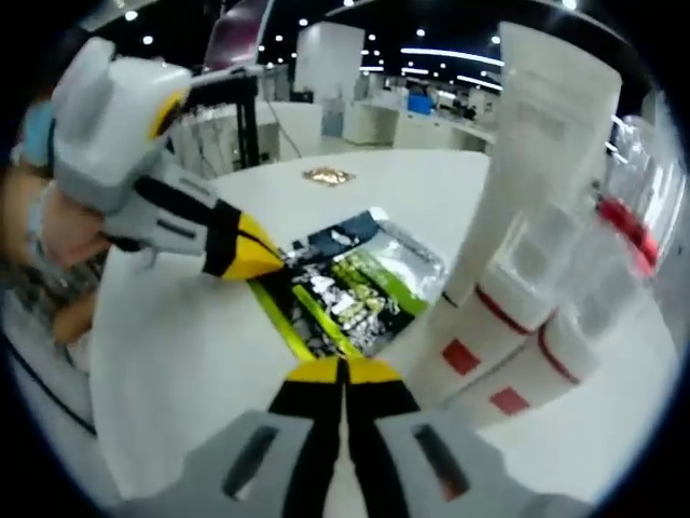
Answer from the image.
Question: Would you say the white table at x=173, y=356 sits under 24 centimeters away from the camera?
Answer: yes

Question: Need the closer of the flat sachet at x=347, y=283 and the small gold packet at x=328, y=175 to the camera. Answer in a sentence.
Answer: Between the small gold packet at x=328, y=175 and the flat sachet at x=347, y=283, the nearer to the camera turns out to be the flat sachet.

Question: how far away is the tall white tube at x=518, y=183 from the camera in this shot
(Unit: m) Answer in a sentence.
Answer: In this image, the depth of the tall white tube at x=518, y=183 is roughly 0.068 meters.

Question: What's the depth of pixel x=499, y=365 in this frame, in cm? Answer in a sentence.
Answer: In camera coordinates, pixel x=499, y=365 has a depth of 6.0 centimeters.

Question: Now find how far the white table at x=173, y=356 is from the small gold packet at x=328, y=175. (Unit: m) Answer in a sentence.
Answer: The 3D distance between the small gold packet at x=328, y=175 and the white table at x=173, y=356 comes to 0.311 meters.

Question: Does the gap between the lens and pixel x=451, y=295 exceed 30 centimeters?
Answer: no

